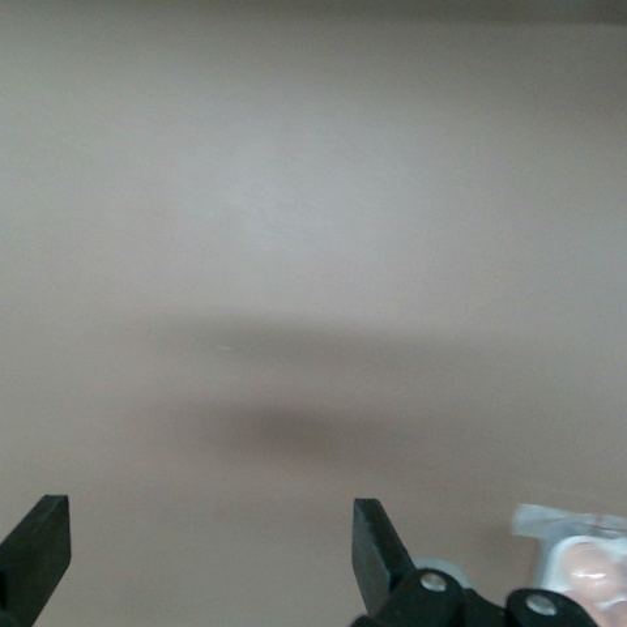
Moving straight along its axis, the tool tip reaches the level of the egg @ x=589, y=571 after 10 inches.
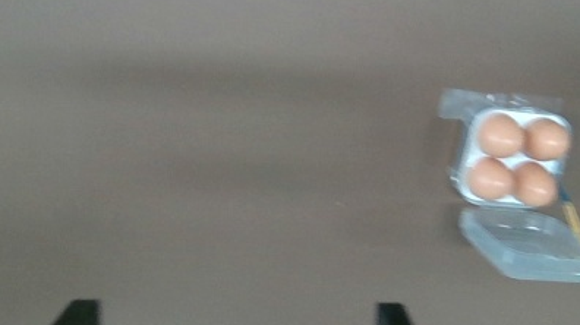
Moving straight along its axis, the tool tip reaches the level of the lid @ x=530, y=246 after 13 inches.
